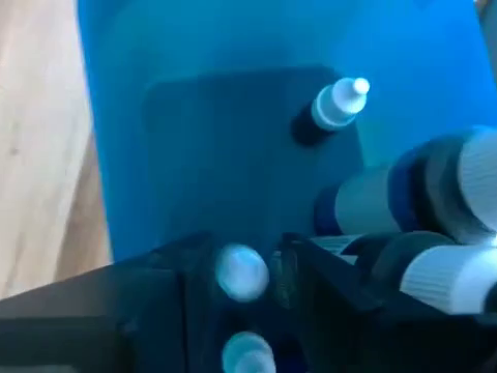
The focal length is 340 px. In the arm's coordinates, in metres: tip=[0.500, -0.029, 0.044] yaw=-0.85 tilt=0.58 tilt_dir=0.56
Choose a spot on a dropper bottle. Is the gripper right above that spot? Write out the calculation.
Dropper bottle: pixel (242, 271)
Where the gripper would land: (233, 248)
Offset right in the picture ≈ 0.001 m
Offset up in the picture ≈ -0.010 m
Picture right, in the arm's axes = (cos(yaw), sin(yaw)) = (cos(-0.85), sin(-0.85)) = (0.660, -0.751)
Picture up, in the arm's axes = (-sin(yaw), cos(yaw)) = (0.751, 0.660)
Move = offset right * picture right + offset up * picture up = 0.001 * (0.660, -0.751) + (-0.010) * (0.751, 0.660) = (-0.007, -0.007) m
New position = tip + move = (0.500, -0.029) + (-0.007, -0.007) = (0.493, -0.036) m
Distance to move = sqrt((-0.007)^2 + (-0.007)^2) = 0.010 m
Lined up (within 0.02 m)? 0.010 < 0.02, so yes
